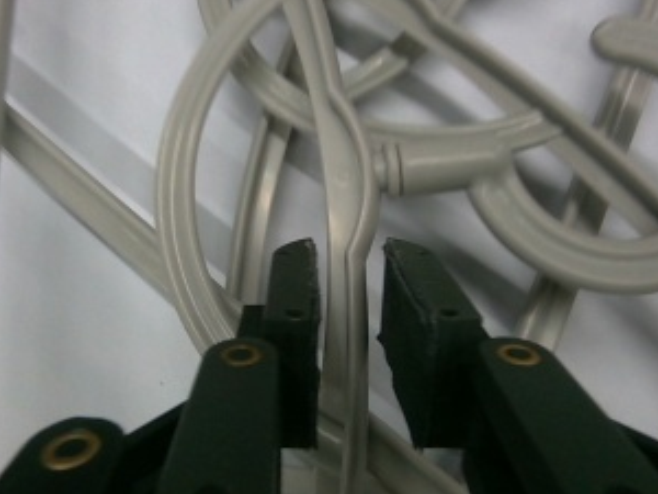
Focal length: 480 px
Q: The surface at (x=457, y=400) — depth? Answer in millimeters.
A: 75
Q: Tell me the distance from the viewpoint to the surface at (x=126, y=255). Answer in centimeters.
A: 13.7
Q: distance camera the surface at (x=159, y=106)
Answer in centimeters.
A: 15.1
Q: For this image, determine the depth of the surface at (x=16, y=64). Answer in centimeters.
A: 15.8
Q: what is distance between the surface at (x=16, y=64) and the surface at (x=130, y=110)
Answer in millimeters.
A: 47
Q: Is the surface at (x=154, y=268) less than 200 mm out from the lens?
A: yes
